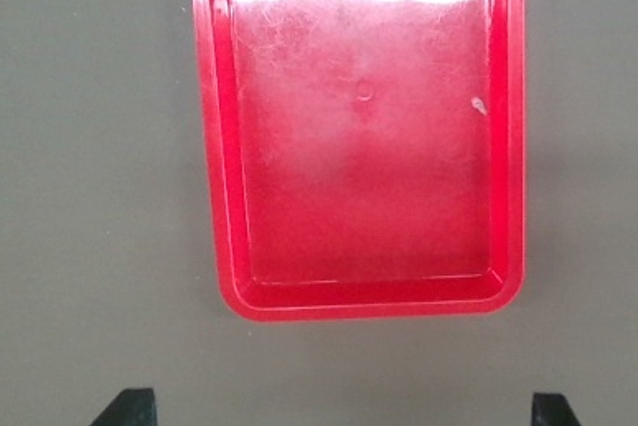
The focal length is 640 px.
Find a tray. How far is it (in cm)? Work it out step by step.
Pixel: (361, 40)
Edge pixels: (205, 123), (523, 110)
Size in pixels = sqrt((523 - 205)^2 + (123 - 110)^2) = 318 px
Actual size ≈ 26.1 cm
Depth = focal length * actual size / size in pixels = 640 * 26.1 / 318 = 52.5 cm
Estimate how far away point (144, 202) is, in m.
0.566
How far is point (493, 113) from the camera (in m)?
0.548
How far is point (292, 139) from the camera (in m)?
0.555
